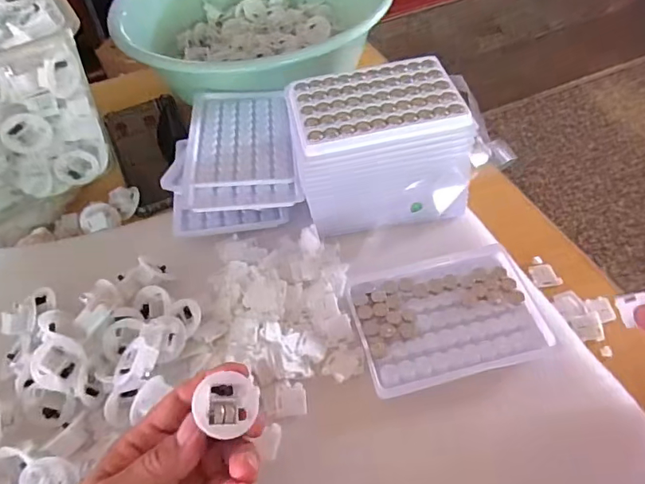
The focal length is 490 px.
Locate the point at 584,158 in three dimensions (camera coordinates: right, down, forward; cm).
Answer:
(77.3, -24.8, 143.3)

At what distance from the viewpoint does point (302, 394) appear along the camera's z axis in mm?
325

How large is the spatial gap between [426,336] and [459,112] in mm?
162

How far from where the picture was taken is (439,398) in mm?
321

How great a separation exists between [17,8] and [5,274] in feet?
0.773

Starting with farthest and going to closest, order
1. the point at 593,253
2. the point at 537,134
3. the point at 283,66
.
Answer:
the point at 537,134, the point at 593,253, the point at 283,66

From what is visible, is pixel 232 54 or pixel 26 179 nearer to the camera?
pixel 26 179

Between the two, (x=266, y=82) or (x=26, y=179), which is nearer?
(x=26, y=179)

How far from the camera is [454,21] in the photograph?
1856 millimetres

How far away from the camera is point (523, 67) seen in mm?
1741

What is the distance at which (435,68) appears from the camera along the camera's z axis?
38.5 centimetres

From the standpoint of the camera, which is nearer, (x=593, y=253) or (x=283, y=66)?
(x=283, y=66)

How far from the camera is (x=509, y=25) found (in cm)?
184.1

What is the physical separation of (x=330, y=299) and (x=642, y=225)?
123.5 centimetres

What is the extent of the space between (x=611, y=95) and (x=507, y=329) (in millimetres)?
1594

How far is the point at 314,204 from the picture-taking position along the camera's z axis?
0.379m

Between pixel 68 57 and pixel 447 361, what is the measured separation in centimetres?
34.3

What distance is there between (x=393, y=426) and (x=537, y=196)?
1.217 m

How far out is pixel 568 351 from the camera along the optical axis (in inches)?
12.76

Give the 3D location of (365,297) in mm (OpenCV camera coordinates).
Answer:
(32, 41, 361)

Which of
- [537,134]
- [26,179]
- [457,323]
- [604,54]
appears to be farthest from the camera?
[604,54]

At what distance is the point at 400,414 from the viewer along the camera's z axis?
31.8 centimetres

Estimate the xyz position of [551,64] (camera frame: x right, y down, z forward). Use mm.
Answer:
(839, -650, 1783)
